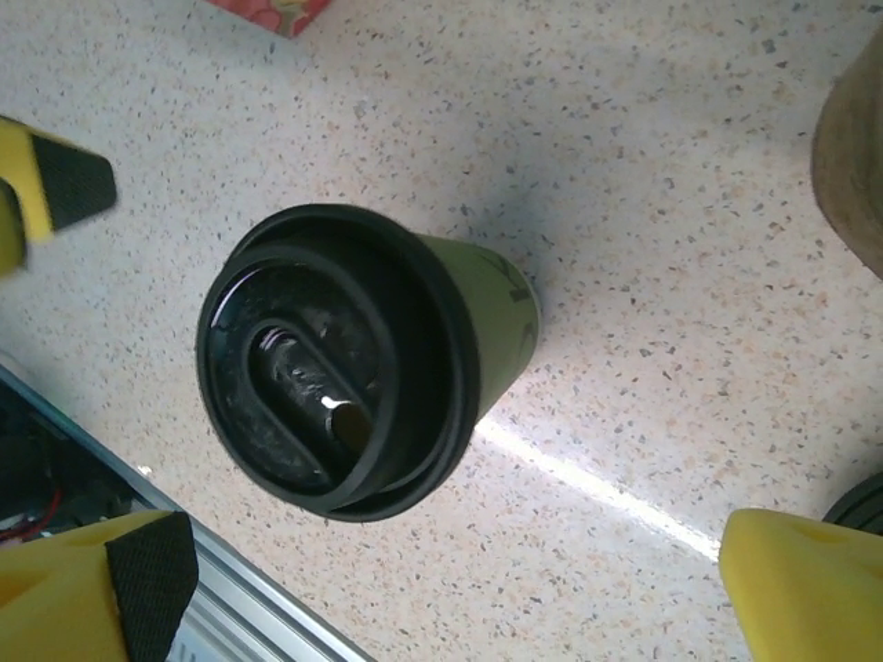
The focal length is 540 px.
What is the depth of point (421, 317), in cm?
13.0
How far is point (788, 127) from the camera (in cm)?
18.1
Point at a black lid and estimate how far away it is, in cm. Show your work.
Location: (333, 373)
Edge pixels: (233, 255), (433, 486)
Apparent span = √((433 - 233)² + (486 - 255)²) = 306 px
Real span ≈ 8.0 cm
Depth = focal length · real span / apparent span = 540 · 8.0 / 306 = 14.1 cm
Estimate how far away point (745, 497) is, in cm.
20.6
